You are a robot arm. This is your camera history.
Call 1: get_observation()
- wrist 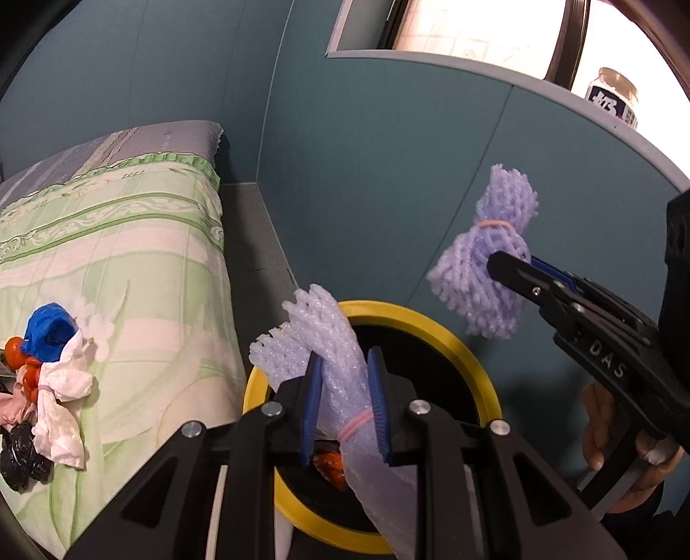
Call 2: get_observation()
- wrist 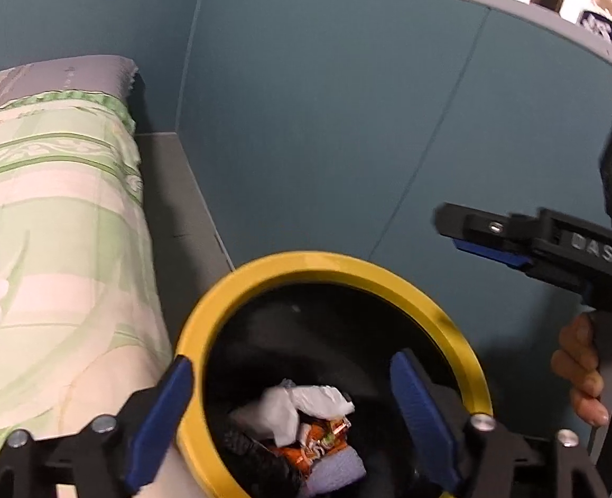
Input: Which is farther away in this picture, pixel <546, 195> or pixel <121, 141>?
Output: Pixel <121, 141>
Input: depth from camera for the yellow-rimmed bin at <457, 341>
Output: 0.284 metres
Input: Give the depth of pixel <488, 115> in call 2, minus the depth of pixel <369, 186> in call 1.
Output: -0.240 metres
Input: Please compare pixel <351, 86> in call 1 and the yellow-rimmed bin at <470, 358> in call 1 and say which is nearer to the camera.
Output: The yellow-rimmed bin at <470, 358> in call 1
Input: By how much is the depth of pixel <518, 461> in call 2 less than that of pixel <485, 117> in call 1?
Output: 0.208 metres
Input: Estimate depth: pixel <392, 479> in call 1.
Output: 0.075 metres
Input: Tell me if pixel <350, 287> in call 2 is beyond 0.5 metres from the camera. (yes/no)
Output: No
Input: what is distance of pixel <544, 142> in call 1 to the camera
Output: 0.206 metres
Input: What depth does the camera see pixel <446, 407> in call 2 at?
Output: 0.081 metres
